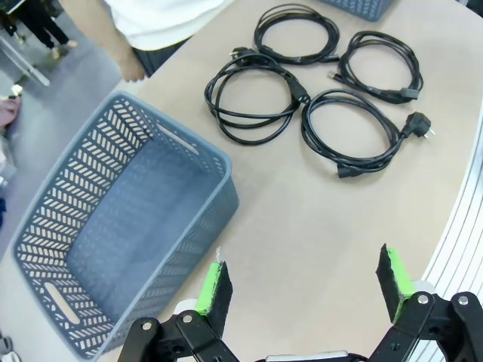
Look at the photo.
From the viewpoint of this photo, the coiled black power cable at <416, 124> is 36.3 cm away.
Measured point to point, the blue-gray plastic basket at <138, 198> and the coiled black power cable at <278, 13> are 47.2 cm apart.
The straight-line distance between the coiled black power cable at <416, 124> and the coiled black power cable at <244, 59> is 31.5 cm.
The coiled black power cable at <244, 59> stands 3.7 cm high.
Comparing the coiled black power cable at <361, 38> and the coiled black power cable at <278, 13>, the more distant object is the coiled black power cable at <278, 13>.
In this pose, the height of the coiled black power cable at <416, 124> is 3.4 cm.
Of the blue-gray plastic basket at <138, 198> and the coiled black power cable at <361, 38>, the coiled black power cable is less tall.
